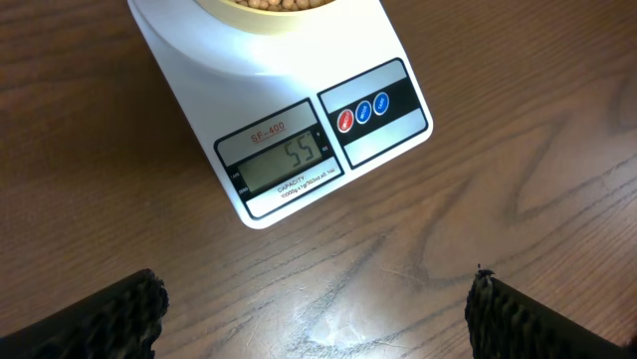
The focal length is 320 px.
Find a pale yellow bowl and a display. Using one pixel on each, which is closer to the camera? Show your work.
Pale yellow bowl: pixel (260, 21), depth ≈ 15.3 cm
Display: pixel (284, 160), depth ≈ 20.6 cm
Compare the depths: 15.3 < 20.6
Closer: pale yellow bowl
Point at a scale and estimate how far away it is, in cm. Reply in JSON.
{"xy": [302, 100], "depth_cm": 20.8}
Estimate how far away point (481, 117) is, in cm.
26.2
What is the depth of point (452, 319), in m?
0.24
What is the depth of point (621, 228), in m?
0.29
